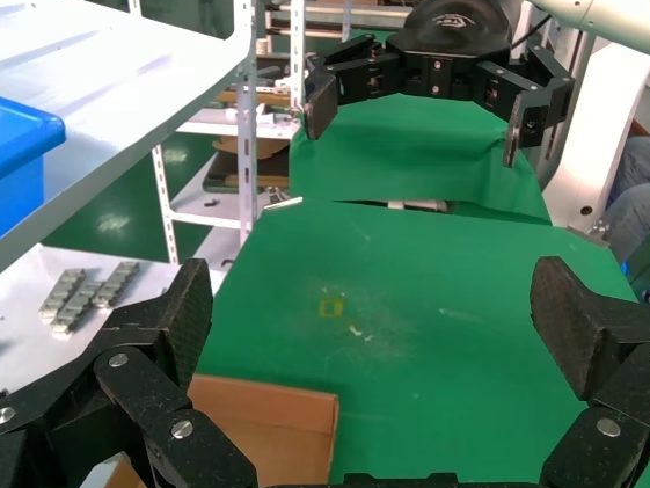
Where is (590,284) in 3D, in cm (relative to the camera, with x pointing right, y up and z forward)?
(40.6, -6.2, 76.1)

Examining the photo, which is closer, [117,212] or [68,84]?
[68,84]

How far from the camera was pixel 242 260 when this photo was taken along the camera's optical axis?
0.783 meters

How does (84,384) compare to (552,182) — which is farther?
(552,182)

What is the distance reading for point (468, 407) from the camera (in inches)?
22.43

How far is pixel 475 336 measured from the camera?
66.3cm

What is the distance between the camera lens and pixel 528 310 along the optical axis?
71.1 centimetres

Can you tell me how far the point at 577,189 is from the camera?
195.5 cm

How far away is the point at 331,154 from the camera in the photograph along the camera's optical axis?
143.8 centimetres

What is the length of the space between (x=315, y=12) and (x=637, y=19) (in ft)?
8.307

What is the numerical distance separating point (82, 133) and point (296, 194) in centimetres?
105.8

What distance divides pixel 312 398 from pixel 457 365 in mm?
208

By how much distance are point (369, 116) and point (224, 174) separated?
0.858 m

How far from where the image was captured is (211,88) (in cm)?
61.9

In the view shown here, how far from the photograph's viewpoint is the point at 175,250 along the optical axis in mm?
1968

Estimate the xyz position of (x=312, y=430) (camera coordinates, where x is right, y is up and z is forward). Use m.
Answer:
(-0.013, -0.198, 0.535)

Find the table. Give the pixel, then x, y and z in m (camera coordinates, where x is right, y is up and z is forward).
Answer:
(445, 315), at (0.166, -0.099, 0.694)

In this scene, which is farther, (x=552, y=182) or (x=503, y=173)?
(x=552, y=182)
